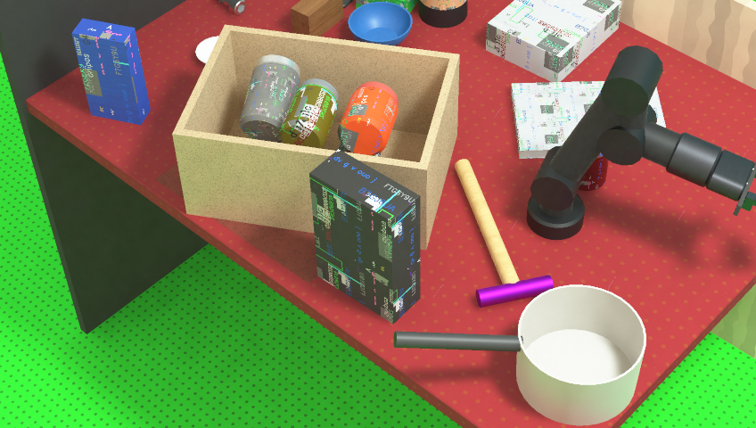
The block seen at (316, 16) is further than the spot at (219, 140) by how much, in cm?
39
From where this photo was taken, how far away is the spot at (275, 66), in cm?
207
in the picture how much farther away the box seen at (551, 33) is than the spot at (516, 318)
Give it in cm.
35
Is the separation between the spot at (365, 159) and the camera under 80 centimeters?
nope
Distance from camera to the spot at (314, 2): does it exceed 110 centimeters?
yep
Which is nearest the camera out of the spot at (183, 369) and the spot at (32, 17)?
spot at (32, 17)
